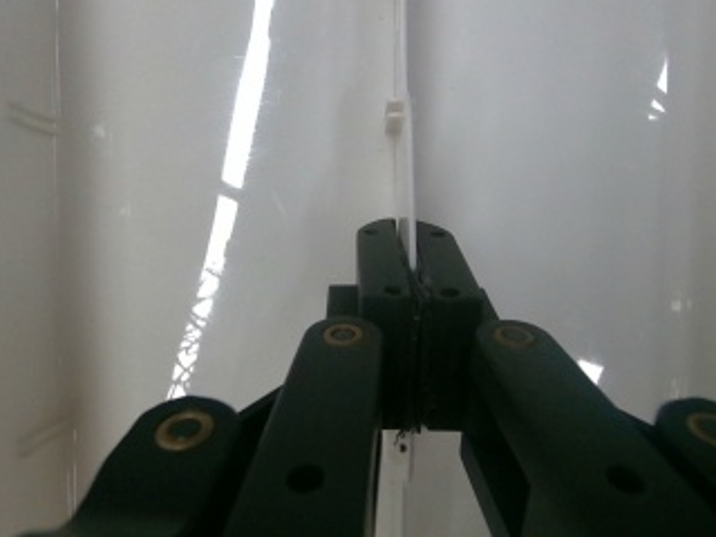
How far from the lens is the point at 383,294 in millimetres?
88

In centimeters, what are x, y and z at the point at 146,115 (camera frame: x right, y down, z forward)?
(-7.6, -5.5, 17.6)

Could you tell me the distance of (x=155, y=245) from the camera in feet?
0.585

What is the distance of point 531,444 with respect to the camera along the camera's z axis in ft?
0.196

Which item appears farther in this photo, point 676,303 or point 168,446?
point 676,303

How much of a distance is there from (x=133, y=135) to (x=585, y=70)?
0.162m

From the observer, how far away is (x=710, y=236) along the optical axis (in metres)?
0.167

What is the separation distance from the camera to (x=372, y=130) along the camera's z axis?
171 mm

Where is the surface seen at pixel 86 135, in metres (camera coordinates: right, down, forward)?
(-0.098, -0.048, 0.177)

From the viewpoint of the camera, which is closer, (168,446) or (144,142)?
(168,446)

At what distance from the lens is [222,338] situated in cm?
17.8

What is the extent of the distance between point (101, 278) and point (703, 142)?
221 millimetres

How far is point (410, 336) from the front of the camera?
0.287 feet

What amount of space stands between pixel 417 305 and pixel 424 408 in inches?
0.74

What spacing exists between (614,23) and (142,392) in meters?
0.214

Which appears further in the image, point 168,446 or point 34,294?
point 34,294

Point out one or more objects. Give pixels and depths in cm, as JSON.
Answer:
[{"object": "tray", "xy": [175, 168], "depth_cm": 17.7}]

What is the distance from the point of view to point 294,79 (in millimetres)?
172
